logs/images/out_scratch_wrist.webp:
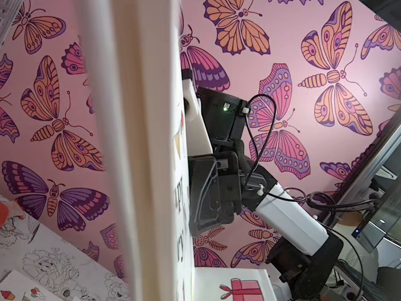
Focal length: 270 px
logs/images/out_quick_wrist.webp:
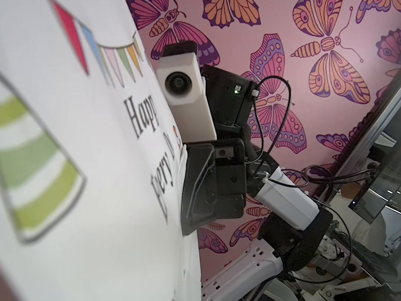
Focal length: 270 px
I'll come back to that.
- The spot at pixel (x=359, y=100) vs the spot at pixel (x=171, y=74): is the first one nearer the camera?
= nope
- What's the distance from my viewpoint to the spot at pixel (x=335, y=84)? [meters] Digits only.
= 0.766
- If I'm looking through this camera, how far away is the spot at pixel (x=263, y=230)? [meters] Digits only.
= 0.529
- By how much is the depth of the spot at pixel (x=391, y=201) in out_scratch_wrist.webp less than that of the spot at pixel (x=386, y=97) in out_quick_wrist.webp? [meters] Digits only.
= 0.127
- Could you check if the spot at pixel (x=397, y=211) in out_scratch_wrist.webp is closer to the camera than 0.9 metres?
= yep
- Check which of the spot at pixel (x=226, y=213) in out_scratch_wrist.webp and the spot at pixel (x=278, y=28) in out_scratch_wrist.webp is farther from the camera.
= spot at pixel (x=278, y=28) in out_scratch_wrist.webp
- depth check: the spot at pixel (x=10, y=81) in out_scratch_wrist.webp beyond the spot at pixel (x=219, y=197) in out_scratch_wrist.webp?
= yep
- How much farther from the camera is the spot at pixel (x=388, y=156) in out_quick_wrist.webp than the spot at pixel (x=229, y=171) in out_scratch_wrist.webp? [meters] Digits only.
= 0.309
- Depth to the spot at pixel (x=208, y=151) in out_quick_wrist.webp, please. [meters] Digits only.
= 0.238
